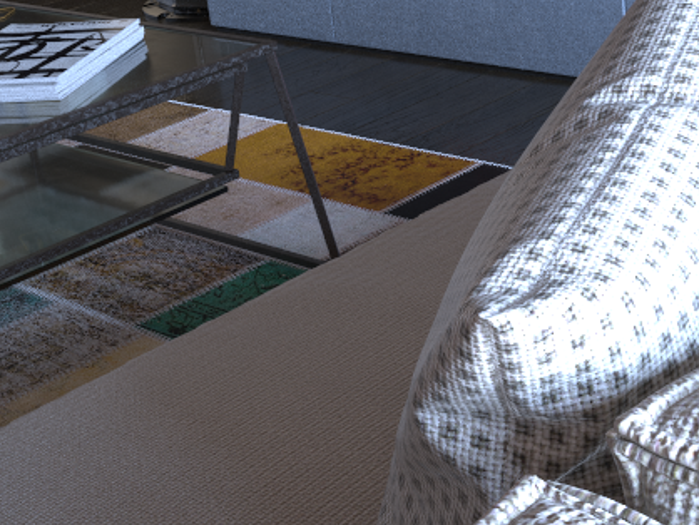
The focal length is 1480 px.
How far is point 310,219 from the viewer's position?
261 centimetres

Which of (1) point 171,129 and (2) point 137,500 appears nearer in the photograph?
(2) point 137,500

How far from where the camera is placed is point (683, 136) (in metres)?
0.76

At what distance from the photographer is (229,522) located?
1043 millimetres

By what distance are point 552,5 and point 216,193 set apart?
1.19 metres

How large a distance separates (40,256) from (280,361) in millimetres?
859

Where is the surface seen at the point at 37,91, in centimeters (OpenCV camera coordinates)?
(-43, -24, 204)

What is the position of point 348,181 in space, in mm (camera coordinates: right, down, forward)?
(-1, -152, 2769)

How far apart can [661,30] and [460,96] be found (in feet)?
7.75

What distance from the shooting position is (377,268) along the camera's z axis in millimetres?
1442

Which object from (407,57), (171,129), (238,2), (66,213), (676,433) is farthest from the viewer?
(238,2)

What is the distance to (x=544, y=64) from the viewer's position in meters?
3.23

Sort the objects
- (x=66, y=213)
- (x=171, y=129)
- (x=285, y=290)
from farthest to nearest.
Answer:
(x=171, y=129)
(x=66, y=213)
(x=285, y=290)

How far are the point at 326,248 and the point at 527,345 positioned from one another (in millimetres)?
1867

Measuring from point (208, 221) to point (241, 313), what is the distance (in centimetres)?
127

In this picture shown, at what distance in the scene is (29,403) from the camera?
2.09 meters

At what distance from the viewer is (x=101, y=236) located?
210 cm

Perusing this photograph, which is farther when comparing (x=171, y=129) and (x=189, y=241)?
(x=171, y=129)

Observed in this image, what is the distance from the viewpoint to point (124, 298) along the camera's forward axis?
239 cm

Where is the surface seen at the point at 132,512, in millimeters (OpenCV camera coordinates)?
(-156, 180, 1081)

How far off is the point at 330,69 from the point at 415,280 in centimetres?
220

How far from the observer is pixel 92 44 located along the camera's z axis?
85.8 inches

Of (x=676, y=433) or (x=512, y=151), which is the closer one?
(x=676, y=433)
